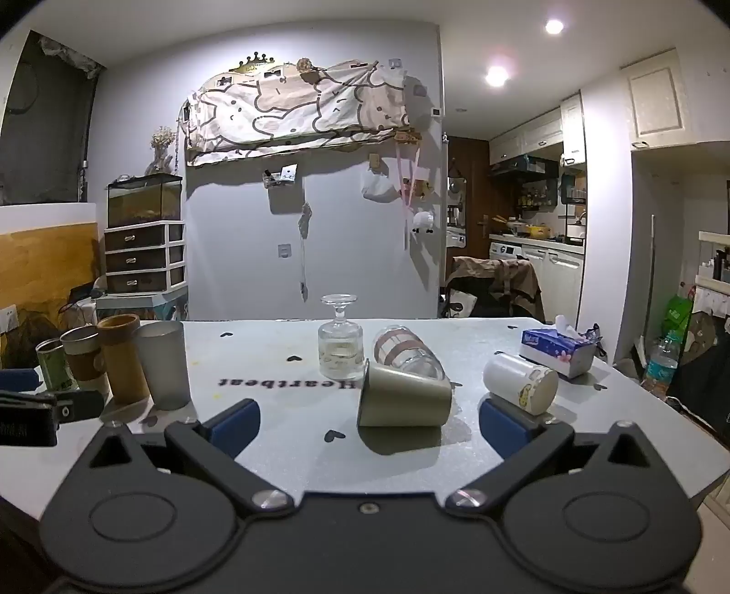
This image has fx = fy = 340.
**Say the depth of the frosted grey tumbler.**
37cm

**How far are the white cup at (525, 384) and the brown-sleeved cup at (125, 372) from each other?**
55cm

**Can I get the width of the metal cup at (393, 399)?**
6cm

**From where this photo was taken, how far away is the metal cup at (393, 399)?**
36cm

